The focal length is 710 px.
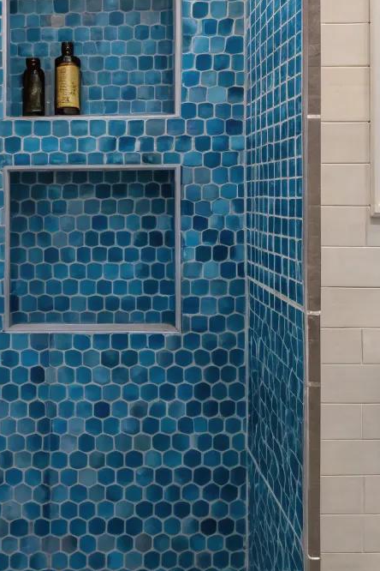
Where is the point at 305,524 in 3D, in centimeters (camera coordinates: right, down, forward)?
(20, 43, 138)

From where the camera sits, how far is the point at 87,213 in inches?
76.3

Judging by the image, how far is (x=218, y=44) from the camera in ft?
5.97

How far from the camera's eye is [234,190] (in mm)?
1867

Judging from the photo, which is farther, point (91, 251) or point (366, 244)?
point (91, 251)

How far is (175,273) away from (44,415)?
0.51 m

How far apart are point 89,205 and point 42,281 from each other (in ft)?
0.81

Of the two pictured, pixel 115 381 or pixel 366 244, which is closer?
pixel 366 244

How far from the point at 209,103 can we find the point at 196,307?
1.75ft

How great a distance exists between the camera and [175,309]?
6.33 ft

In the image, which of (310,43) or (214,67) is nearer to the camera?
(310,43)

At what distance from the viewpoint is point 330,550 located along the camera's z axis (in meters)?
1.38

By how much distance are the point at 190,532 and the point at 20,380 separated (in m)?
0.59

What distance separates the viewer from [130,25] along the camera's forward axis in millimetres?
1913

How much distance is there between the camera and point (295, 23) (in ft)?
4.45

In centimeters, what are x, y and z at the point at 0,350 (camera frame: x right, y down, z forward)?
(-50, 17, 183)

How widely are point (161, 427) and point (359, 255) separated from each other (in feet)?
2.64

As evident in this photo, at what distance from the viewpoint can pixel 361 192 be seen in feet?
4.35

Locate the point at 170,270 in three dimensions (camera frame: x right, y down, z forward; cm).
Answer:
(-6, -4, 197)

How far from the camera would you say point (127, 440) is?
1.89 metres

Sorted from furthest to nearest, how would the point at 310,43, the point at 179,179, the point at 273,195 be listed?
1. the point at 179,179
2. the point at 273,195
3. the point at 310,43

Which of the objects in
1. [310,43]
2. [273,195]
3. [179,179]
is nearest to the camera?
[310,43]

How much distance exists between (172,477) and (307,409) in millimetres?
676
